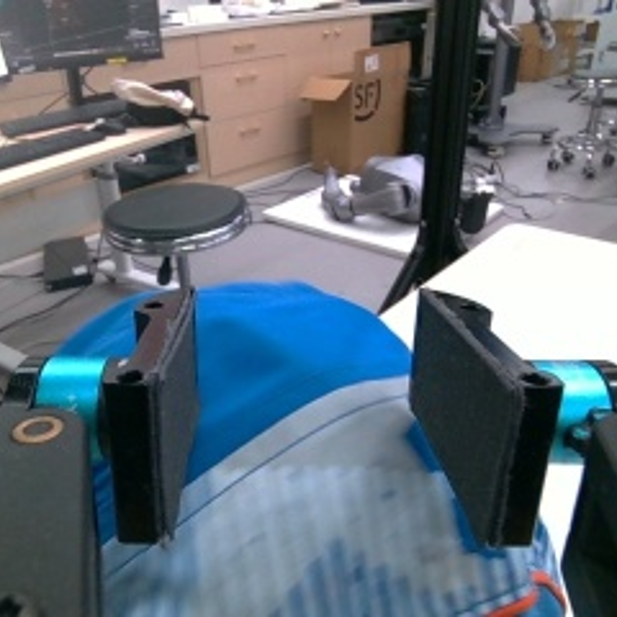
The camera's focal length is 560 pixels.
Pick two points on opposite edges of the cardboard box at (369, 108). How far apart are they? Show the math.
True size ≈ 53.7 cm
Endpoints: (313, 117), (404, 104)
Size in pixels = sqrt((404 - 313)^2 + (117 - 104)^2) = 92 px
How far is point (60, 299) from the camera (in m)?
2.06
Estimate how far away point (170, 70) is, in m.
2.63
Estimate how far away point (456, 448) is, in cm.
8.8
